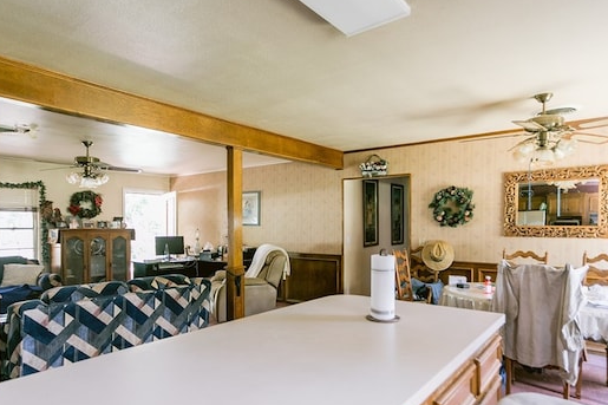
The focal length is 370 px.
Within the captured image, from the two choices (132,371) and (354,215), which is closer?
(132,371)

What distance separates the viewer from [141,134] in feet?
14.9

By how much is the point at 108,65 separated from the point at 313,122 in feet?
6.95

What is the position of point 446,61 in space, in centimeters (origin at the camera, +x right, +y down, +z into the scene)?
(98, -96, 257)

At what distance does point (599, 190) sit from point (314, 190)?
3764mm

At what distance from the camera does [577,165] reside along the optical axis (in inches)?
162

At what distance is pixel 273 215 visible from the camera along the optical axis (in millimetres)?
6807

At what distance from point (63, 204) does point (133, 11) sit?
18.9ft

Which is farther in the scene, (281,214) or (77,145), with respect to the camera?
(281,214)

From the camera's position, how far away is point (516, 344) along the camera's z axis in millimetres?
2847

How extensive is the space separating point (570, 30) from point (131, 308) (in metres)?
3.25

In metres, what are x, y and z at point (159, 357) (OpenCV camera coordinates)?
(-0.48, 0.52, 1.22)

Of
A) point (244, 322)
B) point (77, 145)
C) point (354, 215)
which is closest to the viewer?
point (244, 322)

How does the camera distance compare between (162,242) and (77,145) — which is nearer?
(77,145)

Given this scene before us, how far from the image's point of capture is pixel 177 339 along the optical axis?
143 centimetres

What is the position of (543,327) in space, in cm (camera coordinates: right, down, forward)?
(180, 94, 273)

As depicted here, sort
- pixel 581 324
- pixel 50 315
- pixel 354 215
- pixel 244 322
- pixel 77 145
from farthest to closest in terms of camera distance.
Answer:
1. pixel 354 215
2. pixel 77 145
3. pixel 581 324
4. pixel 50 315
5. pixel 244 322

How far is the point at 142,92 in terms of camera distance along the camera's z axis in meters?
3.18

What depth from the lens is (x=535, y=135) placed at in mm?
3365

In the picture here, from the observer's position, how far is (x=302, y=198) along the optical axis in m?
6.39

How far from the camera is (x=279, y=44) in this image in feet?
7.58

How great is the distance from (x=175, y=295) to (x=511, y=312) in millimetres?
2615

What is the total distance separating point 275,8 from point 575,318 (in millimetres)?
2819
